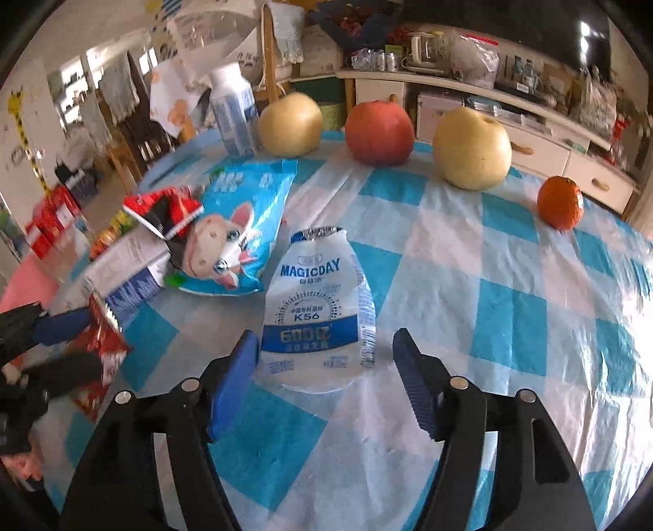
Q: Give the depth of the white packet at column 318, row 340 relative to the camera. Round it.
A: 11 centimeters
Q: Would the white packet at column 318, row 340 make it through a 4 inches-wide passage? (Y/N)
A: Y
